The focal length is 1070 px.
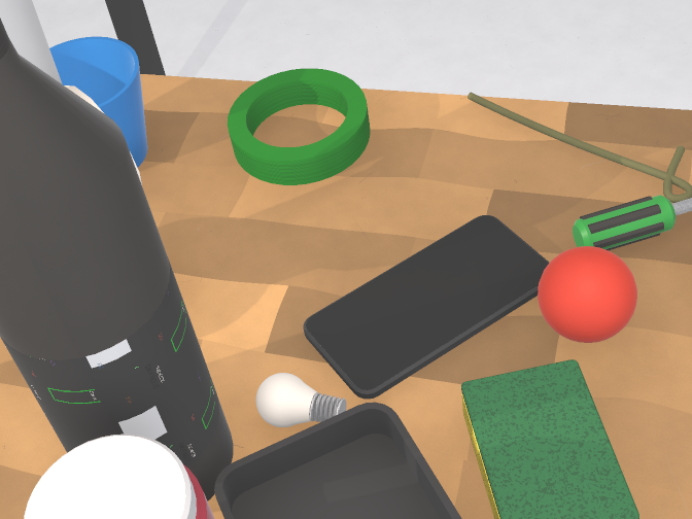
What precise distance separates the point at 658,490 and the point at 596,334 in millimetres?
93

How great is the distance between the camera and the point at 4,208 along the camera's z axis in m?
0.42

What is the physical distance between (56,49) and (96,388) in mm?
373

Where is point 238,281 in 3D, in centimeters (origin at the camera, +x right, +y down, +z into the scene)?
(-7.2, 1.5, 71.3)

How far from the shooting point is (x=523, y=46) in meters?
2.18

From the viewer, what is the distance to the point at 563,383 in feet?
1.94

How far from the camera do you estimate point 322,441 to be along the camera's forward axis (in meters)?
0.60

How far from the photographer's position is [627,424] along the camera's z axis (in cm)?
60.5

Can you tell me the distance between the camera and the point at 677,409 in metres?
0.61

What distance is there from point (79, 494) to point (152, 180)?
35.3cm

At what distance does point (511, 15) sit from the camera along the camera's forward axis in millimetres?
2254

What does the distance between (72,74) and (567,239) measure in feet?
1.27

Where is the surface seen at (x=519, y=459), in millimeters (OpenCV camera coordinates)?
(91, 105, 564)

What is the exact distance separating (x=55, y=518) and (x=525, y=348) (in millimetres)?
302

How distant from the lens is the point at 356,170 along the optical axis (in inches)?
30.37

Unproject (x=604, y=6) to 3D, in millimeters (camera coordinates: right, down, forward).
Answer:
(536, -524, 2236)

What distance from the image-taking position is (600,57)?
2128 mm

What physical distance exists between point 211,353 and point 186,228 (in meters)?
0.12
